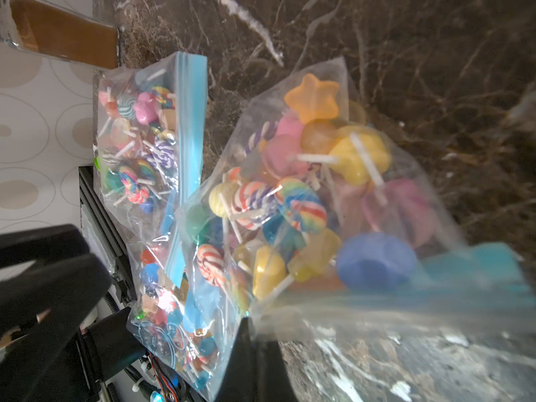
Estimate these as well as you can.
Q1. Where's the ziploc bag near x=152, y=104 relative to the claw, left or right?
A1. Left, no doubt.

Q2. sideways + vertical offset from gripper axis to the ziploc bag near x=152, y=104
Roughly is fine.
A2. It's 3 in left and 3 in up.

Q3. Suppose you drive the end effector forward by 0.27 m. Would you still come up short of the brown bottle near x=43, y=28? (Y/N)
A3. N

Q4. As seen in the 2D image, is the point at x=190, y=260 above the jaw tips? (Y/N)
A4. Y.

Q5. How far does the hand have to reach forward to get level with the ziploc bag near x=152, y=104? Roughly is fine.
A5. Roughly 5 in.

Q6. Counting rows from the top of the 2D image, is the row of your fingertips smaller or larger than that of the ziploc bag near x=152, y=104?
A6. The row number is larger for the fingertips.

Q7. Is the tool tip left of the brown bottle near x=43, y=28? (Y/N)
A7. N

